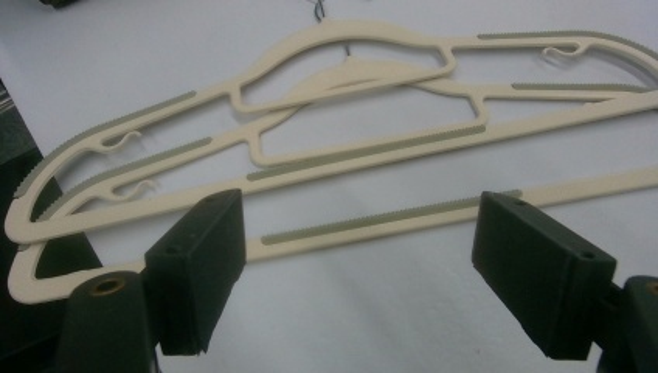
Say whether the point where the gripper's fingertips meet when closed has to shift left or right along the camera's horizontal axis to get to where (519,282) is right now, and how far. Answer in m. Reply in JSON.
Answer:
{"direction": "right", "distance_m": 0.037}

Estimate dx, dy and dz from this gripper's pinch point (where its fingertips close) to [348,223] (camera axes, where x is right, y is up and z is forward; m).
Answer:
(0.003, -0.015, 0.082)

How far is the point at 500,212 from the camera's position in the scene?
8.8cm

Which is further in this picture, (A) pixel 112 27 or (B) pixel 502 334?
(A) pixel 112 27

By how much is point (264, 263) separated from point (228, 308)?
0.096 ft

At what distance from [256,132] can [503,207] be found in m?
0.168

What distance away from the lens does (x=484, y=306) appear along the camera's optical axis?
174 mm

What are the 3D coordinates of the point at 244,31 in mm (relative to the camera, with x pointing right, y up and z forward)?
(-66, 121, 264)

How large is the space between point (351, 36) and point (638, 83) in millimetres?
199

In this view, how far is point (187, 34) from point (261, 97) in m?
0.091

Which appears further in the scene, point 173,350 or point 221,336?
point 221,336

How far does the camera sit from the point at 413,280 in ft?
0.592

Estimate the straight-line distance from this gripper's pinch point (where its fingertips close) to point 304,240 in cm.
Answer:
8.5

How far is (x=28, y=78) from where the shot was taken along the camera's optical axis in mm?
249

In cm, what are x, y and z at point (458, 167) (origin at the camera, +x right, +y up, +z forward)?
(8.0, 1.2, 20.8)

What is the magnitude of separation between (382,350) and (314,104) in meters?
0.156

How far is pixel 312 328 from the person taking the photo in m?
0.172

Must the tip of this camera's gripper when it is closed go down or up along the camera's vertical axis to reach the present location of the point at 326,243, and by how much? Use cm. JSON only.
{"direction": "down", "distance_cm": 2.5}

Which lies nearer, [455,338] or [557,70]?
[455,338]

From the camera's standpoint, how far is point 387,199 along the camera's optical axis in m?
0.200

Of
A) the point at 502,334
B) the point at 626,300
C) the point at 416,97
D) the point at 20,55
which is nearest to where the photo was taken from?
the point at 626,300

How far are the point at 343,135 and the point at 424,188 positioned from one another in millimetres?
61

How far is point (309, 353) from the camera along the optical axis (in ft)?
0.548

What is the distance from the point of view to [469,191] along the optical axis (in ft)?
0.658

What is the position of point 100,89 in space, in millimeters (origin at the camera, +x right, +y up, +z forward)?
(-166, 70, 243)

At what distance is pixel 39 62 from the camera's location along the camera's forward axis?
256mm

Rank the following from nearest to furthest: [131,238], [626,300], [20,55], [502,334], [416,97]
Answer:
[626,300], [502,334], [131,238], [416,97], [20,55]
